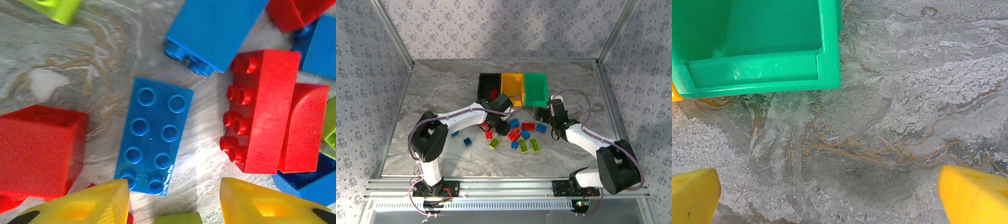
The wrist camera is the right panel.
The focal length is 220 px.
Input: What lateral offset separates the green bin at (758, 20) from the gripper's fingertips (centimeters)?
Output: That's 6.9 centimeters to the left.
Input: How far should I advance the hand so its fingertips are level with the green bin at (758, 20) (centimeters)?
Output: Still 16.1 centimeters.
